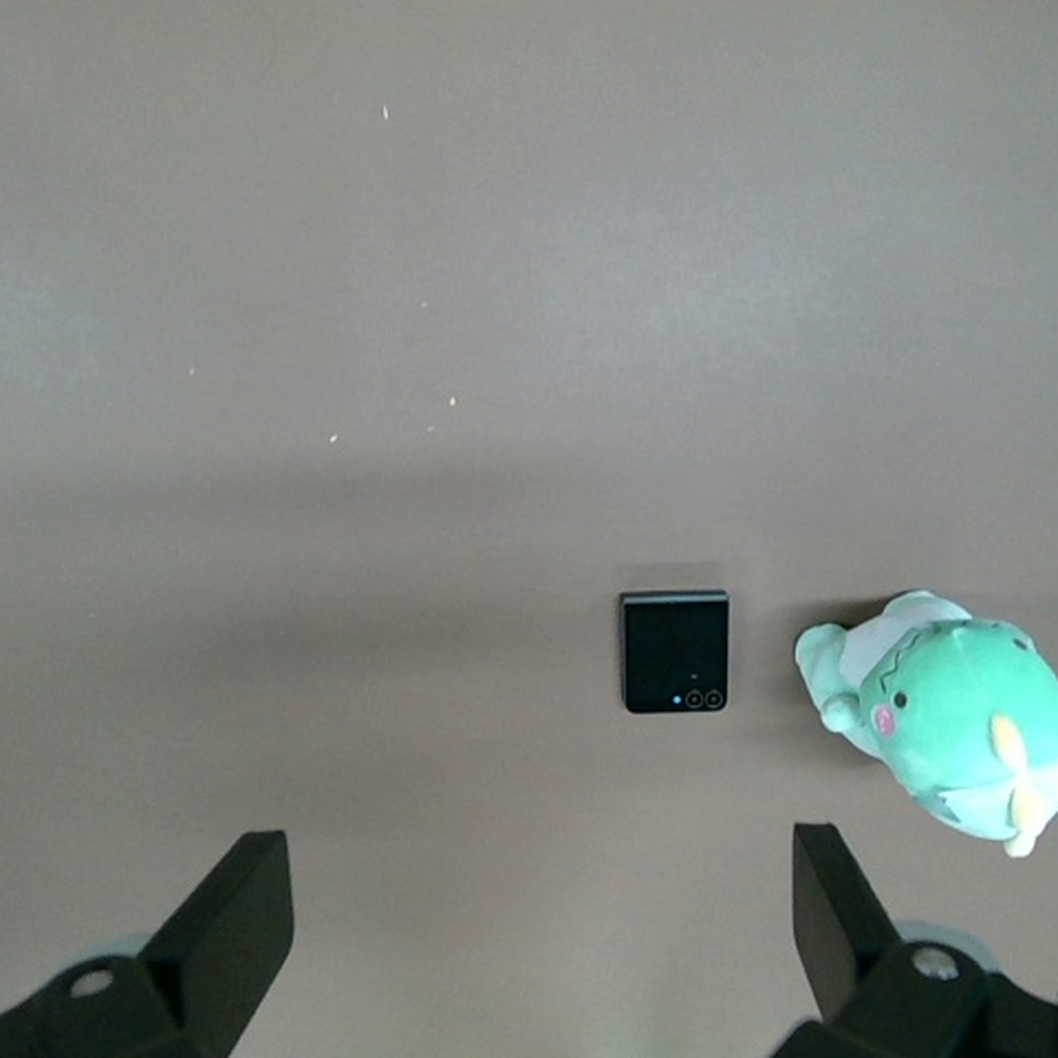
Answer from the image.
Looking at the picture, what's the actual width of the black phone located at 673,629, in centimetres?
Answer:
7.1 cm or so.
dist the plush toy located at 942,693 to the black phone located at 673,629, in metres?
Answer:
The distance is about 0.194 m.
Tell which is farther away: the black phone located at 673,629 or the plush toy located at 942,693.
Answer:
The black phone, it's more distant.
